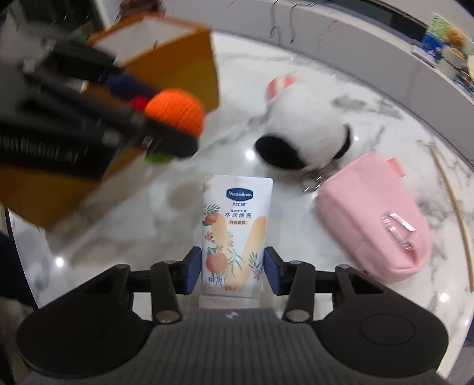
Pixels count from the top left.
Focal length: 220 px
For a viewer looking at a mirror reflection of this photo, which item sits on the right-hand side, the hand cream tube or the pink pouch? the hand cream tube
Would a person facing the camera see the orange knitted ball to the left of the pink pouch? no
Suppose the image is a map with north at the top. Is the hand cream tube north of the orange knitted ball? no
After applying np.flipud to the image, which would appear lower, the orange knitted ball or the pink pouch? the orange knitted ball
